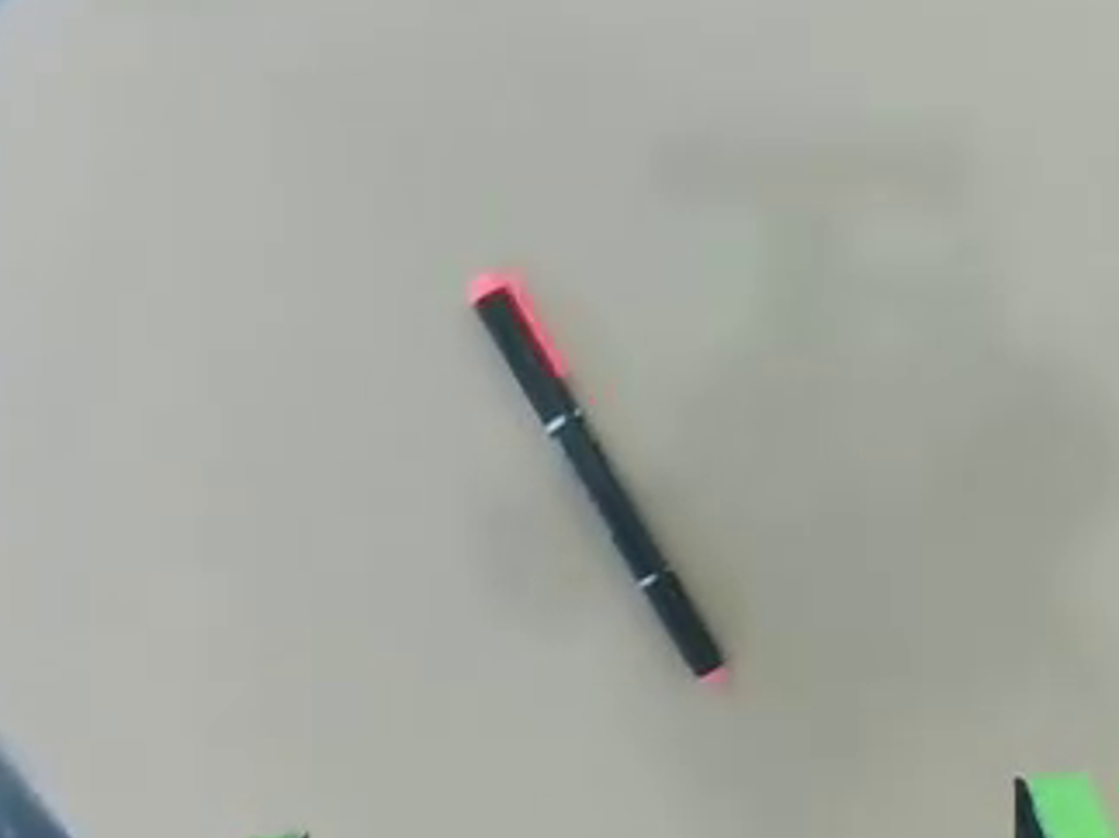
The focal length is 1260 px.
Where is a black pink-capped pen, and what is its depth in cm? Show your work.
Location: (510, 320)
Opposite edges: (484, 274), (716, 680)
Size in pixels = √((716 − 484)² + (680 − 274)²) = 468 px
Physical size ≈ 13.7 cm
Depth = focal length × physical size ÷ size in pixels = 1260 × 13.7 ÷ 468 = 36.9 cm
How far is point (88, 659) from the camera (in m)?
0.417
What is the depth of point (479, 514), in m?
0.379
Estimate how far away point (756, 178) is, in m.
0.349
